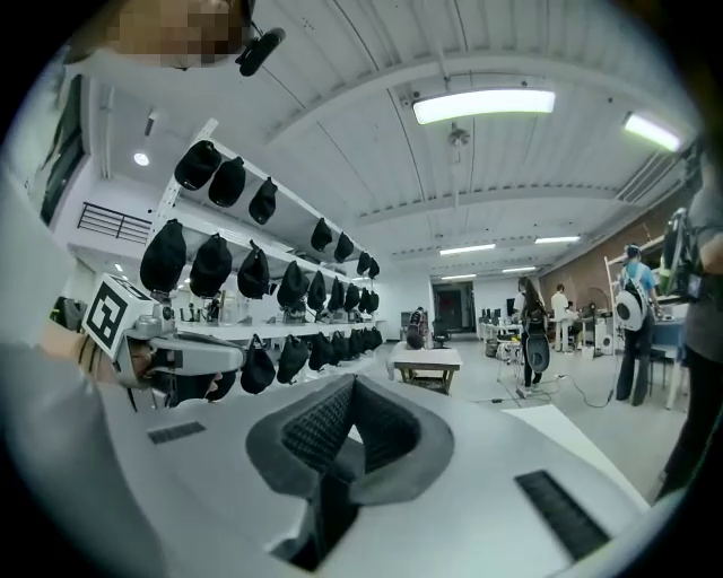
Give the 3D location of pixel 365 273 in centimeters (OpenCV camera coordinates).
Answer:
(6.6, -20.2, 203.6)

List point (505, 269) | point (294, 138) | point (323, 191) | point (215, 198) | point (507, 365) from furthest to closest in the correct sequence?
point (505, 269) > point (507, 365) > point (323, 191) > point (294, 138) > point (215, 198)

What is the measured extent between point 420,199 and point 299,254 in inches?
83.00

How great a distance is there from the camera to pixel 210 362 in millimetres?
126

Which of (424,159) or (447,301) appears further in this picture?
(447,301)

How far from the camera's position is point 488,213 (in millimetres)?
2518

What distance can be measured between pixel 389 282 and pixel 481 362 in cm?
322.0

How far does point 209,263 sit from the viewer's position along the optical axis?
483 mm

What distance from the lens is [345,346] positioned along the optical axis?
4.007 feet

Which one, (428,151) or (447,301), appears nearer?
(428,151)

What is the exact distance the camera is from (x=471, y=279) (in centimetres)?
468.4

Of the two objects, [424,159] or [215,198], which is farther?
[424,159]

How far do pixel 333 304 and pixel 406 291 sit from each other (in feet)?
13.008

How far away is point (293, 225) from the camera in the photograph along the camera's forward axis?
1293mm

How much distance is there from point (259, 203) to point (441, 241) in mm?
3946

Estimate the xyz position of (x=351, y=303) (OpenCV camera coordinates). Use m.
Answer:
(-0.070, 0.109, 1.466)

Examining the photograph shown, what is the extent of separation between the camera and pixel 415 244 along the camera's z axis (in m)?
3.998

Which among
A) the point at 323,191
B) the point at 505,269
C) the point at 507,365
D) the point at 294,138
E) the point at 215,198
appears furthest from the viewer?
the point at 505,269

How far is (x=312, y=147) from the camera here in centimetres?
148.2

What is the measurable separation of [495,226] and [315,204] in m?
3.532

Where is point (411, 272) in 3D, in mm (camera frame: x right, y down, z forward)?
(1538, -533, 4912)

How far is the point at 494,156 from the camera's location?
1.384 meters

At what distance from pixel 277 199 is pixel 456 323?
223.16 inches
